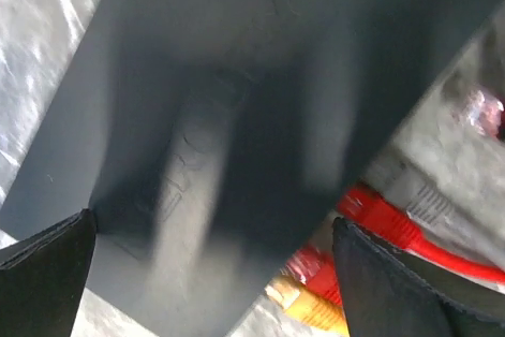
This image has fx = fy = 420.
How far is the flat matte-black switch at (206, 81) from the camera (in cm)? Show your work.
Real span ≈ 9.8 cm
Endpoints: (97, 8), (353, 181)
Span in the image = √((353 - 97)² + (181 - 8)²) = 309 px
Depth = focal length × real span / span in the image = 420 × 9.8 / 309 = 13.3 cm
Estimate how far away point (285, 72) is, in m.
0.127
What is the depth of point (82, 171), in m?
0.147
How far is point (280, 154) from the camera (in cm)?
13.4
